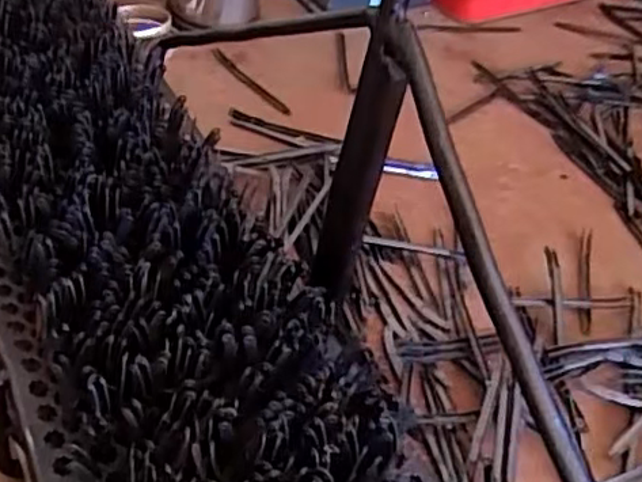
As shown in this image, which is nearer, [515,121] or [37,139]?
[37,139]

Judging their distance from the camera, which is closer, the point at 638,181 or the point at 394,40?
the point at 394,40

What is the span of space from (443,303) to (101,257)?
25.2cm

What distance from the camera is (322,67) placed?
67.5cm

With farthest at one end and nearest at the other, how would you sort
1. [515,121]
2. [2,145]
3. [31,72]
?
[515,121] > [31,72] > [2,145]

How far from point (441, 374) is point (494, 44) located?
0.40 meters

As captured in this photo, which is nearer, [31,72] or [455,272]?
[31,72]

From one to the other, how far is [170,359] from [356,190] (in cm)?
10.1

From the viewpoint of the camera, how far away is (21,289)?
354 mm

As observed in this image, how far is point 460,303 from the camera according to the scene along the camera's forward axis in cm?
51.9

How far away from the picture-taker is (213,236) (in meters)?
0.35

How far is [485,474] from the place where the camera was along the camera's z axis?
43.2cm

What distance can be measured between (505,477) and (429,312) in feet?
0.35

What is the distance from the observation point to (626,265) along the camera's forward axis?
0.58 meters

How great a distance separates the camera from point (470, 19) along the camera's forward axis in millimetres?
777

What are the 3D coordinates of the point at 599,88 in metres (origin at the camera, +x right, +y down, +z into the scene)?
(0.235, -0.133, 0.708)

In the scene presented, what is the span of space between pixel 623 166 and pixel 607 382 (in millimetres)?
217

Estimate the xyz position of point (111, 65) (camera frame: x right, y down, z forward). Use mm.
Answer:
(-118, -99, 428)

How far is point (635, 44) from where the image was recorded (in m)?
0.78

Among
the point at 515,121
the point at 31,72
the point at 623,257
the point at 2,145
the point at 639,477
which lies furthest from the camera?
the point at 515,121

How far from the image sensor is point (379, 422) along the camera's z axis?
30.1 centimetres

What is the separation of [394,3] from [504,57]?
496 millimetres

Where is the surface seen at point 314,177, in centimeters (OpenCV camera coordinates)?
(-0.6, -4.6, 56.0)
